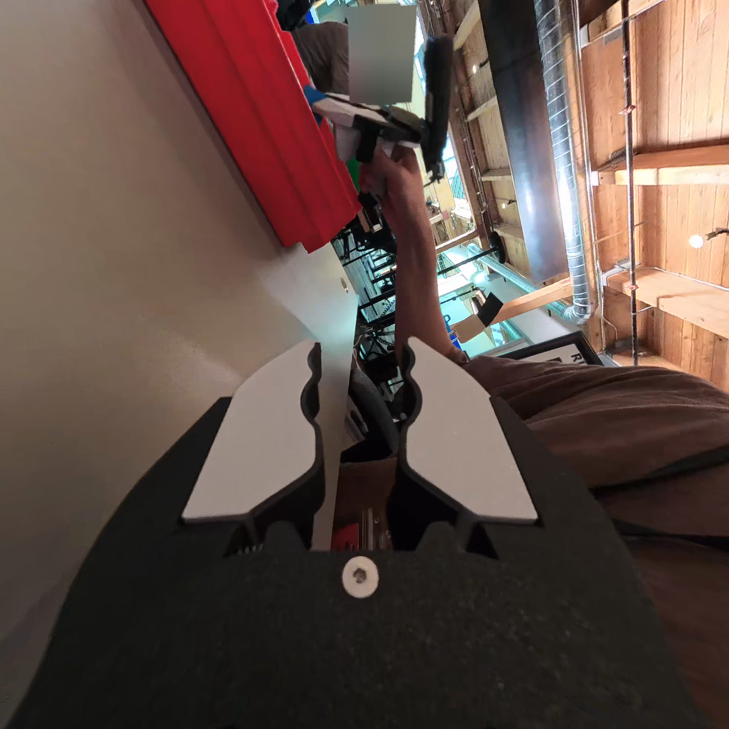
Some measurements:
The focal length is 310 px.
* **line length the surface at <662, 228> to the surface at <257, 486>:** 475.3 cm.
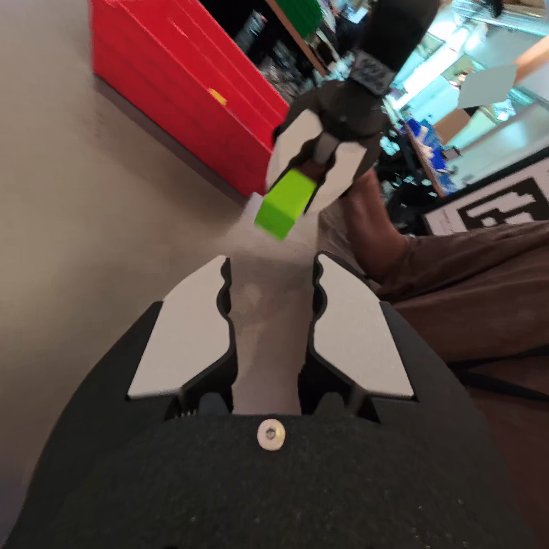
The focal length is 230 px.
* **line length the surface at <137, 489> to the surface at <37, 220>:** 27.1 cm.
